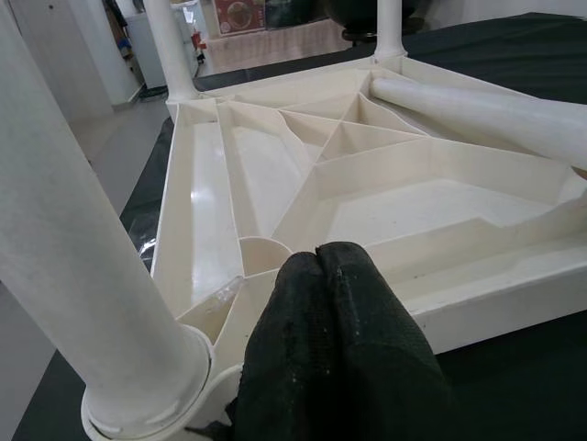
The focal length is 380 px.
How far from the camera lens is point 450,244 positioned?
173 millimetres

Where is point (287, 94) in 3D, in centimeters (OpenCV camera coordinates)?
(-0.9, -16.3, 48.8)

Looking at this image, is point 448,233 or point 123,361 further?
point 448,233

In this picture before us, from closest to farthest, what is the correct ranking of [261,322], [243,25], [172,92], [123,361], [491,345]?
[261,322]
[123,361]
[491,345]
[172,92]
[243,25]

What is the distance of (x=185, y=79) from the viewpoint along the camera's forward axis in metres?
0.48

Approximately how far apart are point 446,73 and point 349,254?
1.354 ft

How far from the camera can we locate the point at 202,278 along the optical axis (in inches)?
8.96

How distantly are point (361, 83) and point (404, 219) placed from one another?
0.944 feet

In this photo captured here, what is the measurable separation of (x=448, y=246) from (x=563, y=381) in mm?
72

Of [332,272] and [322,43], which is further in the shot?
[322,43]

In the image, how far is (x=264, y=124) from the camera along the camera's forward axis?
1.387 feet

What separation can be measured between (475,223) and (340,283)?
120 millimetres

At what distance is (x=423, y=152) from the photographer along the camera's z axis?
261 millimetres

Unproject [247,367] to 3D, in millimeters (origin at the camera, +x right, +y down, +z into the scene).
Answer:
(-9, 27, 68)

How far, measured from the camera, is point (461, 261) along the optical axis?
179 millimetres

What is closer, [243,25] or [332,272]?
[332,272]

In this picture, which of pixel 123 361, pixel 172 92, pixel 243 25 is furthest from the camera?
pixel 243 25

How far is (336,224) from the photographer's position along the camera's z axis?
0.24m

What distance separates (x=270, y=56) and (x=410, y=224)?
1.14 m

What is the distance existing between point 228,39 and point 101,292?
123.7 centimetres

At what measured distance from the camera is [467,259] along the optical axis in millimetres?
179

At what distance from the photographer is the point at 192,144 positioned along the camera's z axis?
1.368ft

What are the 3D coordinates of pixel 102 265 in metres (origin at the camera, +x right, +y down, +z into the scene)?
(-0.051, 0.012, 0.098)
